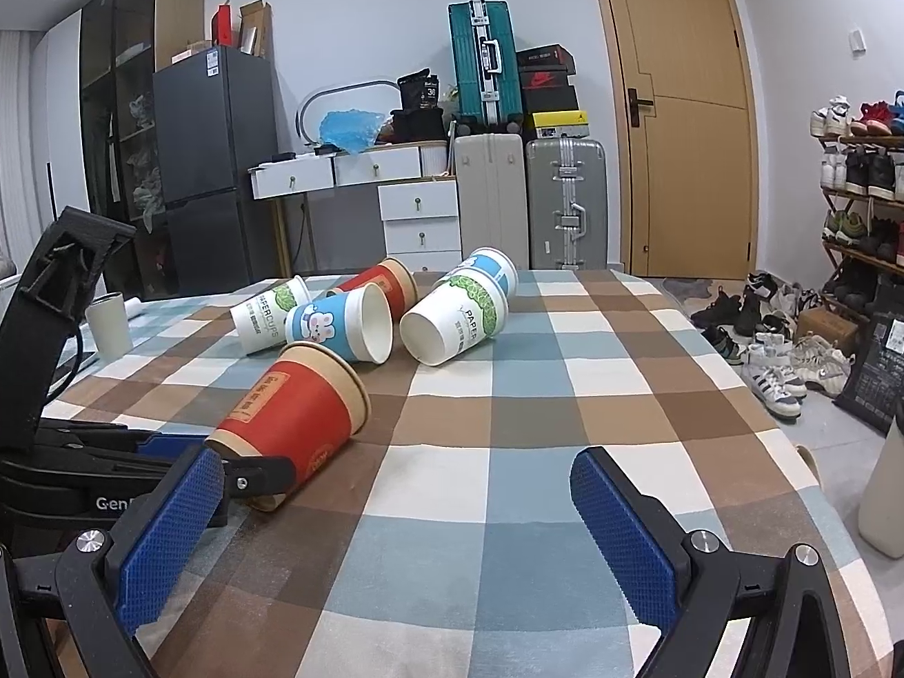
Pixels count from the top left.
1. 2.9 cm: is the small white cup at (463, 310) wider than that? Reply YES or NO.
YES
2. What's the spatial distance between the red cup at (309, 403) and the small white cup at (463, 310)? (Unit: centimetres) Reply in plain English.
The direct distance between the red cup at (309, 403) and the small white cup at (463, 310) works out to 18.3 cm.
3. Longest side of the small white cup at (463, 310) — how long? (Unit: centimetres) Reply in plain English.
The real-world length of the small white cup at (463, 310) comes to approximately 10.3 cm.
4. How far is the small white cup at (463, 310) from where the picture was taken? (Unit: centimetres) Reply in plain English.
From the viewpoint of this photo, the small white cup at (463, 310) is 36.5 cm away.
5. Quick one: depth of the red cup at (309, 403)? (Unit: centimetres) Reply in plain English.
The estimated depth of the red cup at (309, 403) from the camera is 22.8 cm.
